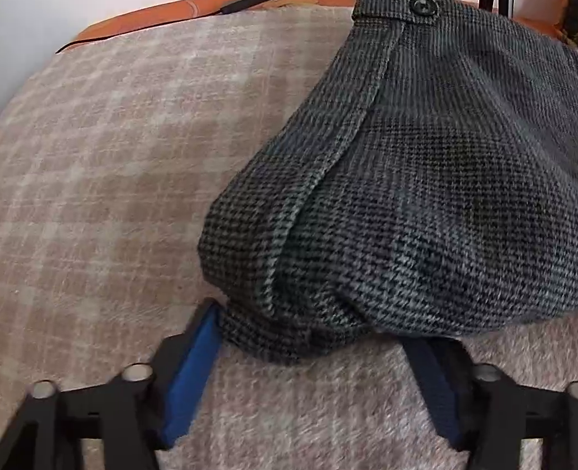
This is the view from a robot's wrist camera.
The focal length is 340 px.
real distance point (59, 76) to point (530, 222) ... 37.8cm
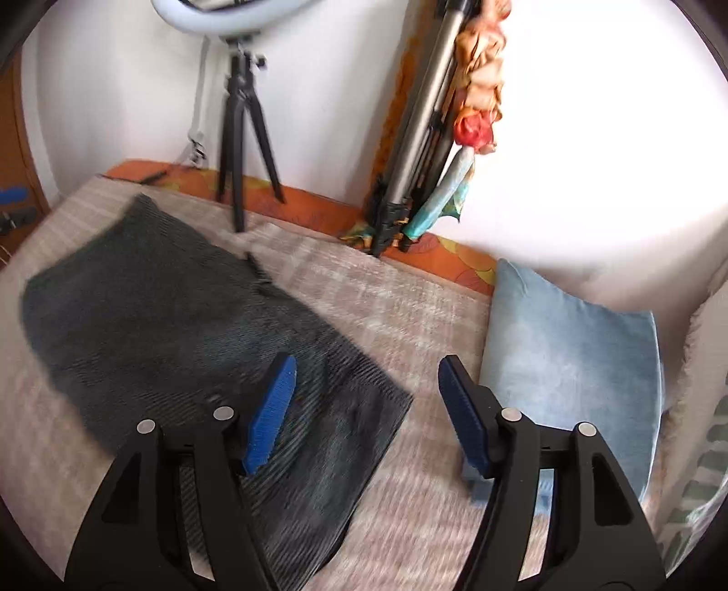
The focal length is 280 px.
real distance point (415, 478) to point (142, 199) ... 40.5cm
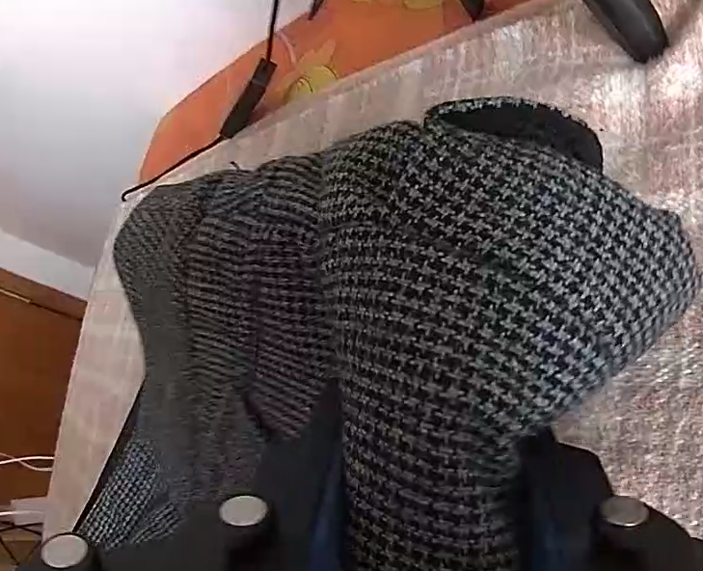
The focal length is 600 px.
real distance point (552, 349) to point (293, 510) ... 5.1cm
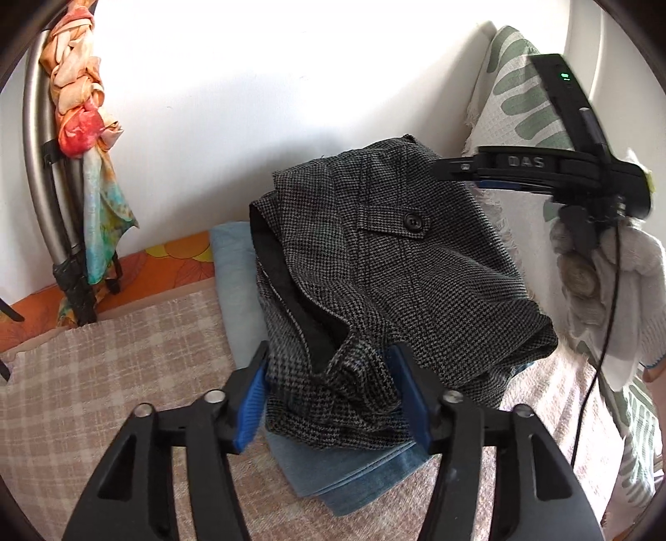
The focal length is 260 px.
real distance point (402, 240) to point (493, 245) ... 7.2cm
